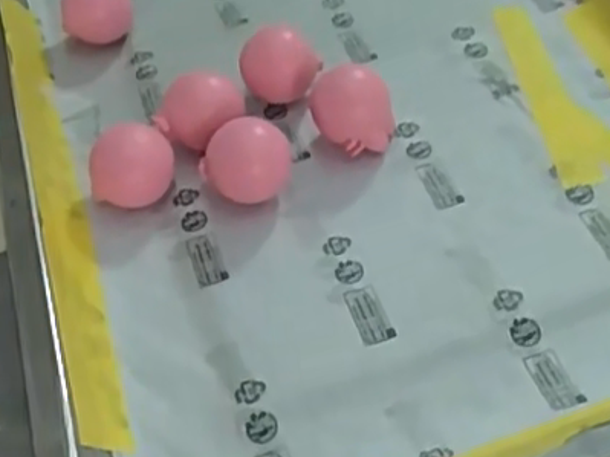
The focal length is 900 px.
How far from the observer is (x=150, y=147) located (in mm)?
315

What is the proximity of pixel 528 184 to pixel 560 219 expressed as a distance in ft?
0.058

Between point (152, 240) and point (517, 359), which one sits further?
point (152, 240)

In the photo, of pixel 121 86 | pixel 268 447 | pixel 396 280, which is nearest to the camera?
pixel 268 447

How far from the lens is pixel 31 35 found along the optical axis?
387 millimetres

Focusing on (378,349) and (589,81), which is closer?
(378,349)

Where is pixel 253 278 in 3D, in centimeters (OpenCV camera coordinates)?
(-1.7, 1.7, 30.0)

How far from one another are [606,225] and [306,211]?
0.336 feet

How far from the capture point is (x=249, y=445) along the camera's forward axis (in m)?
0.263

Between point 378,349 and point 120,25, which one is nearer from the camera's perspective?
point 378,349

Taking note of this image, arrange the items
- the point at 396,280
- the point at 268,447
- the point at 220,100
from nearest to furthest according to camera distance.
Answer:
the point at 268,447 < the point at 396,280 < the point at 220,100

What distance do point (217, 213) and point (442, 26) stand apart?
13.1 centimetres

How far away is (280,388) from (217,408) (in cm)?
2.0

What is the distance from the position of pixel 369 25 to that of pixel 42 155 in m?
0.149

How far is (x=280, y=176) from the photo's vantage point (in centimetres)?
31.6

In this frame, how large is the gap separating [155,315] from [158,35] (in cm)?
16.0

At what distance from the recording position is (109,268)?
0.313m

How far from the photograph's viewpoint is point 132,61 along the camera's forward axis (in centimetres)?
37.4

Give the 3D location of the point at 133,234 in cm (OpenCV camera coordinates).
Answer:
(-6.0, 0.2, 32.2)

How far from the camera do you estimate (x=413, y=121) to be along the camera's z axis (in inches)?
13.24

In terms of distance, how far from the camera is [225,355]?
28.3 centimetres

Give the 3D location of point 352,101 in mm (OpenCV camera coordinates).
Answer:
(17, -45, 318)

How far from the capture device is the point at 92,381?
0.886ft
